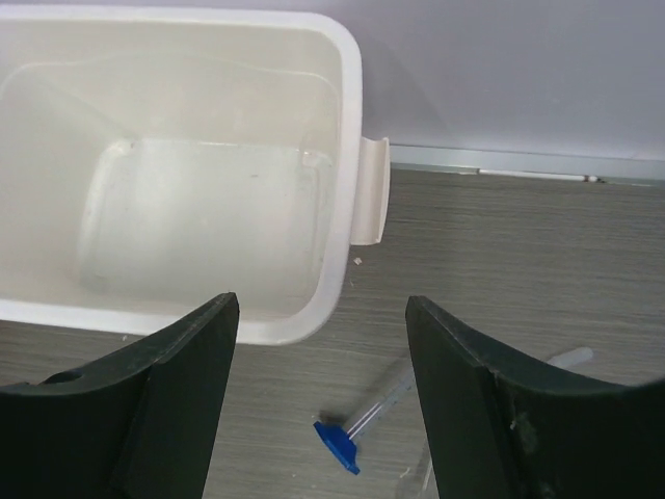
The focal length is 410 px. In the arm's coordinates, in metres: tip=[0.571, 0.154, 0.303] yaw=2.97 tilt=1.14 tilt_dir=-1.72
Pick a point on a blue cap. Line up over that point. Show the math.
Blue cap: at (338, 446)
Spot straight below the gripper: (340, 343)
Error right in the image ≈ -0.003 m
Error up in the image ≈ -0.095 m
Image right, in the arm's axes = (cos(yaw), sin(yaw)) = (cos(2.97), sin(2.97)) = (-0.985, 0.171)
Image up, in the arm's axes = (-sin(yaw), cos(yaw)) = (-0.171, -0.985)
Move = error right · image right + error up · image up = -0.003 · (-0.985, 0.171) + (-0.095) · (-0.171, -0.985) = (0.019, 0.093) m
Goal = tip + move = (0.571, 0.154) + (0.019, 0.093) = (0.590, 0.247) m
Length of the move = √(0.019² + 0.093²) = 0.095 m
Already lined up (within 0.02 m)? 0.095 ≥ 0.02, so no
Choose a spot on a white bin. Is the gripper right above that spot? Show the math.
White bin: at (348, 156)
Spot straight below the gripper: (340, 343)
Error right in the image ≈ 0.011 m
Error up in the image ≈ 0.111 m
Image right, in the arm's axes = (cos(yaw), sin(yaw)) = (cos(2.97), sin(2.97)) = (-0.985, 0.171)
Image up, in the arm's axes = (-sin(yaw), cos(yaw)) = (-0.171, -0.985)
Move = error right · image right + error up · image up = 0.011 · (-0.985, 0.171) + 0.111 · (-0.171, -0.985) = (-0.030, -0.107) m
Goal = tip + move = (0.571, 0.154) + (-0.030, -0.107) = (0.541, 0.047) m
Length of the move = √((-0.030)² + (-0.107)²) = 0.111 m
Lined up (within 0.02 m)? 0.111 ≥ 0.02, so no
